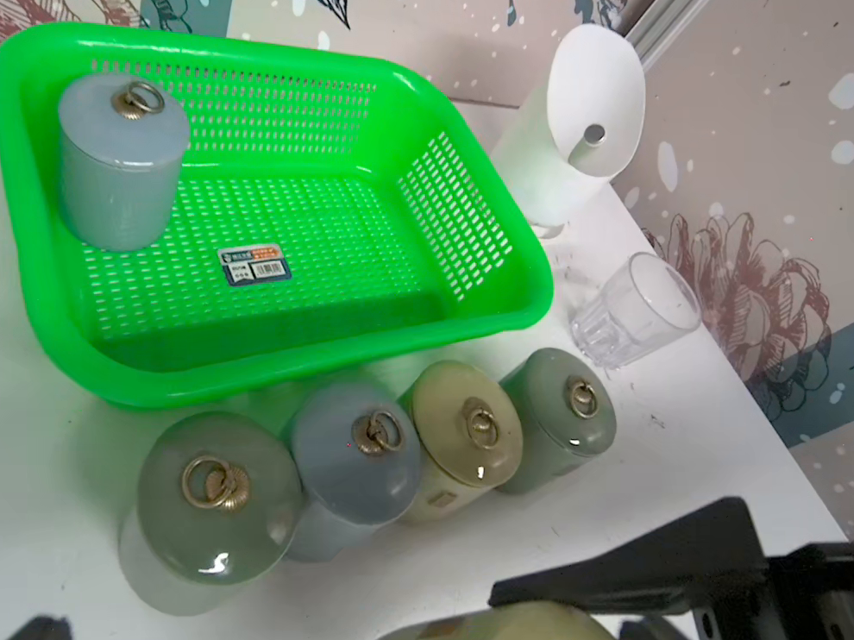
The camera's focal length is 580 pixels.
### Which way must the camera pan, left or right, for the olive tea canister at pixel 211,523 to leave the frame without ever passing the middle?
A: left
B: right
B

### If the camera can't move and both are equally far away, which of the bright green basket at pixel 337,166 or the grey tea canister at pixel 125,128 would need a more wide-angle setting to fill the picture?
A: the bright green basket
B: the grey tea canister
A

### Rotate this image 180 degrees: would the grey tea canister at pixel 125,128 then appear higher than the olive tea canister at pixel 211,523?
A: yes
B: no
B

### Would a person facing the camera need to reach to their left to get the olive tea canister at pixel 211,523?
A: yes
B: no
B

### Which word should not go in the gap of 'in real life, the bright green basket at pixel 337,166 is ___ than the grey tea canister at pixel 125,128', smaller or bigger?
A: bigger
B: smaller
B

